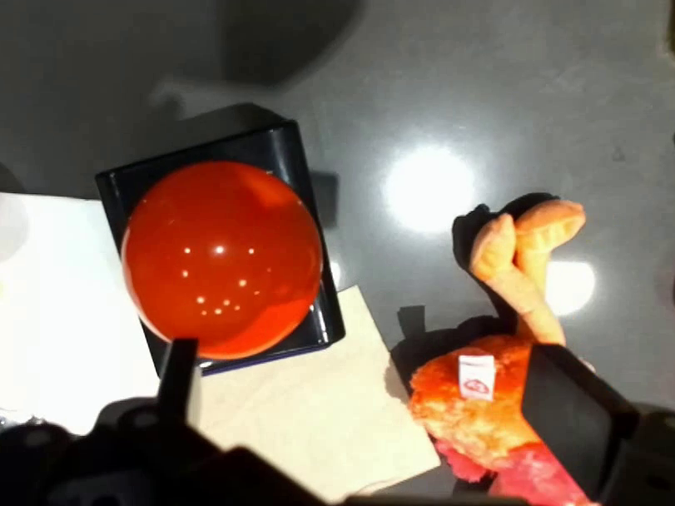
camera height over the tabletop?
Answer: The camera is at 352mm.
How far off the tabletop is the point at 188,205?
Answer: It's 100mm up.
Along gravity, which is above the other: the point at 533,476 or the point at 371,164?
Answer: It's the point at 533,476.
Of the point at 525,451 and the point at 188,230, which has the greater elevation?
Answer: It's the point at 188,230.
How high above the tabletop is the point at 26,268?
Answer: Its height is 0mm.
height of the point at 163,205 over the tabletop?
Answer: Its height is 97mm.
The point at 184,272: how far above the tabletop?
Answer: Its height is 109mm.
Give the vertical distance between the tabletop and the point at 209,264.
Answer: It's 110mm up.
